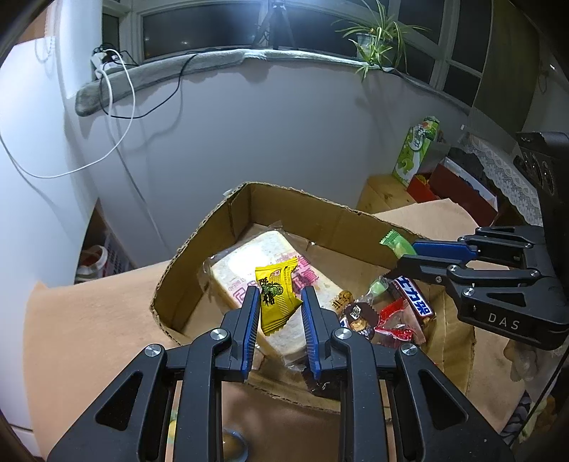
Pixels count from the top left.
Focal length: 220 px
A string stretched from the dark chocolate bar seen at (414, 297) to the open cardboard box seen at (199, 242) would measure 21.2 centimeters.
A string stretched from the red box seen at (459, 188) to the green carton seen at (416, 153) would measure 22.2 centimeters.
A string stretched from pixel (277, 78) to the yellow candy packet seen at (277, 302) would measure 53.1 centimeters.
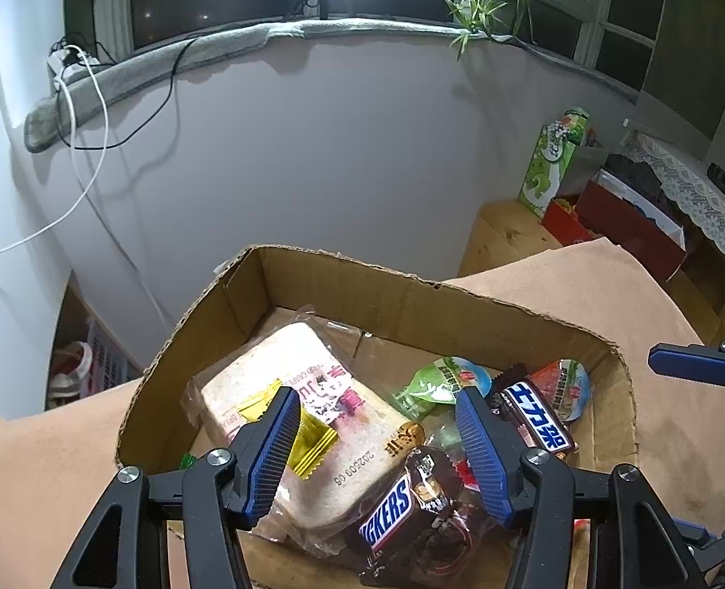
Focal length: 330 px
A string stretched from the red box seen at (629, 221) to the yellow packet seen at (310, 444) would measure 80.9 centimeters.
A string stretched from pixel (235, 156) to the green jelly cup seen at (438, 381) would measure 48.6 centimeters.
A string stretched from the bagged bread loaf seen at (289, 370) to the red jelly cup seen at (565, 386) would measure 17.6 centimeters.
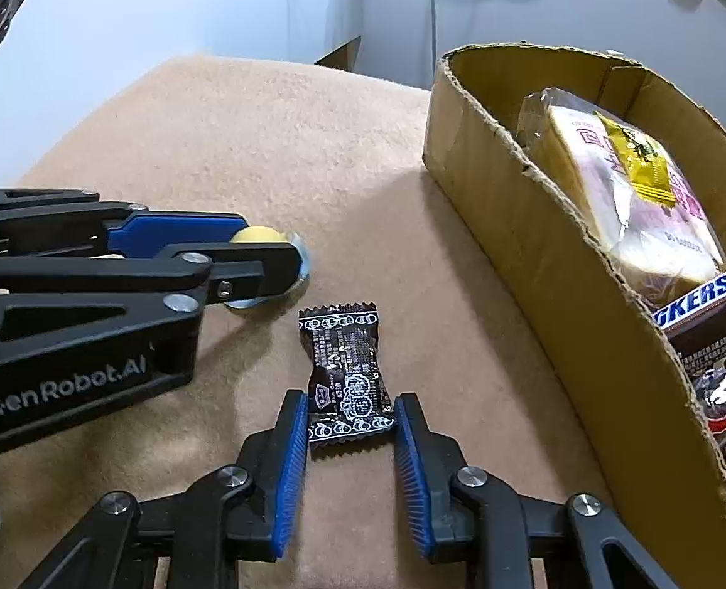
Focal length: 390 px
A string stretched from the cardboard box seen at (564, 260) to the black candy wrapper seen at (345, 377) would measure 7.6 centimeters.
A string stretched from pixel (621, 371) to pixel (421, 317) would measure 7.5 centimeters.
A string stretched from pixel (581, 370) to pixel (623, 62) would measure 19.1 centimeters.
